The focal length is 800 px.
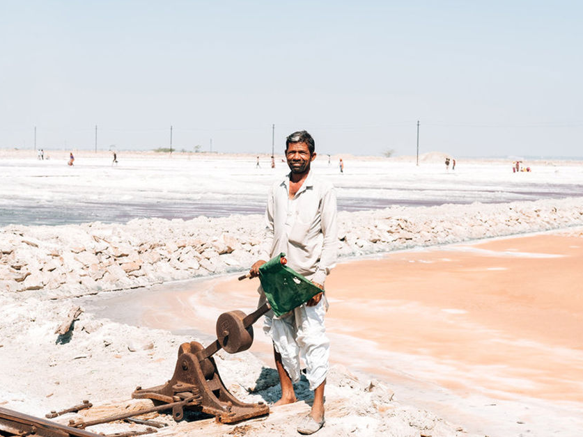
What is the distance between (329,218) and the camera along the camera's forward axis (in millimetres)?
4984

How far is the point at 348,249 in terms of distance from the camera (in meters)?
15.8

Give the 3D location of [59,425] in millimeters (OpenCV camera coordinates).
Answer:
(-1340, 1197, 4626)

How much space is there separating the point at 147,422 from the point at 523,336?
468 centimetres

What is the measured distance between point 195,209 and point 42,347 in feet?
56.1

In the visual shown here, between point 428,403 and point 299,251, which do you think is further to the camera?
point 428,403

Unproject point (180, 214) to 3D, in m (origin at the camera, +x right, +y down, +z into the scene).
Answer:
(-3.11, -0.11, 22.48)

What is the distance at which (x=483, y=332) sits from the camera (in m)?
8.62

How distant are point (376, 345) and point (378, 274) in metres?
4.83

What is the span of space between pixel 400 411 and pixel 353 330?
10.8 feet

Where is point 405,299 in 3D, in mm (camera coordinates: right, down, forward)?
(1504, 1068, 10532)

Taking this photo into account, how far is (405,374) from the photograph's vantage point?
7.00 meters

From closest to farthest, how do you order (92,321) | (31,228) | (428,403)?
(428,403), (92,321), (31,228)

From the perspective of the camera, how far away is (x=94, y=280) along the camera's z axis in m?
11.6

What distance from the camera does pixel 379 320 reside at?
30.3ft

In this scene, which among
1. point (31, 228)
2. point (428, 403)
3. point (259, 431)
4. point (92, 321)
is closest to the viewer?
point (259, 431)

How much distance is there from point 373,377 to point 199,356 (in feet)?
6.96

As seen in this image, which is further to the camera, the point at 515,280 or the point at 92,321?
the point at 515,280

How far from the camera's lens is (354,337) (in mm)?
8378

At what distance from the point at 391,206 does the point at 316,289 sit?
22.3 m

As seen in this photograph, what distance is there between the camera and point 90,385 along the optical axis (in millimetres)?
6357

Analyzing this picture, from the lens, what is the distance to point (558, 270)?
1337 cm

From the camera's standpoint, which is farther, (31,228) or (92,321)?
(31,228)
